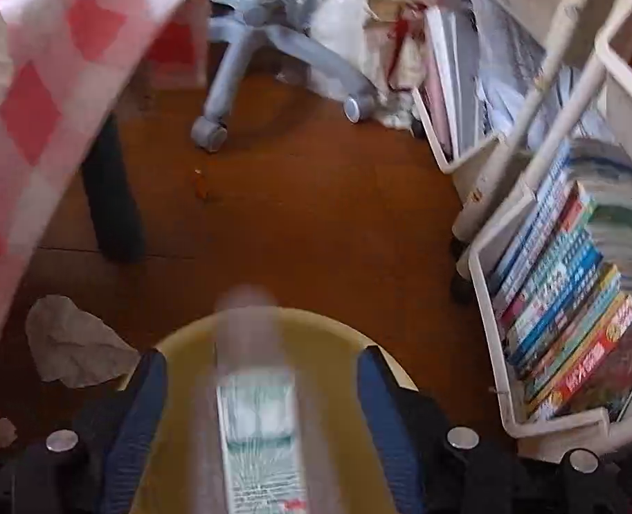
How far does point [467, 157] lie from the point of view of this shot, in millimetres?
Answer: I'd estimate 584 millimetres.
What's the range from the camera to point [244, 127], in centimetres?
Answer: That's 76.5 centimetres.
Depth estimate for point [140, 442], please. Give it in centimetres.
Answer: About 8.1 centimetres from the camera.
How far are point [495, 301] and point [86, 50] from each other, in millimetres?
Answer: Roughly 542 millimetres.
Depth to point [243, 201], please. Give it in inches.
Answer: 26.0 inches from the camera.
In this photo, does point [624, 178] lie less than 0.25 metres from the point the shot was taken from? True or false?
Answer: false
